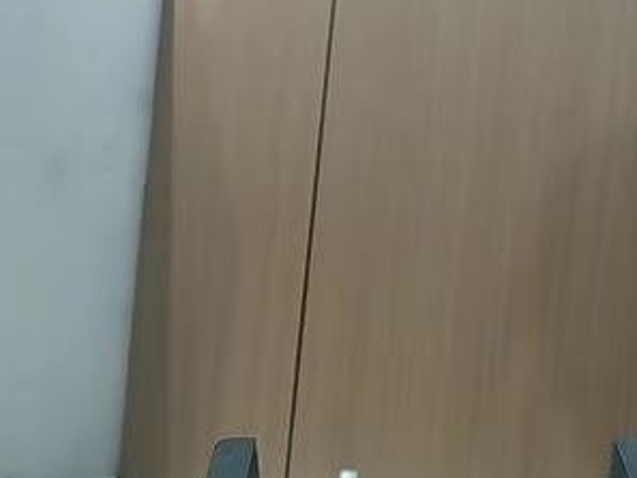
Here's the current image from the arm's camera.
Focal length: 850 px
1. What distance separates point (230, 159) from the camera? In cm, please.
79.4 cm
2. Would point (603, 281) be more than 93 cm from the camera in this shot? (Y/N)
N
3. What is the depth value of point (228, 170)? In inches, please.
31.4 in
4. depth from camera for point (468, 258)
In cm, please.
53.3 cm
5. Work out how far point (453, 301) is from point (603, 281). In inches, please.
4.7 in
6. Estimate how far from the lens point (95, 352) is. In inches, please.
36.3 in
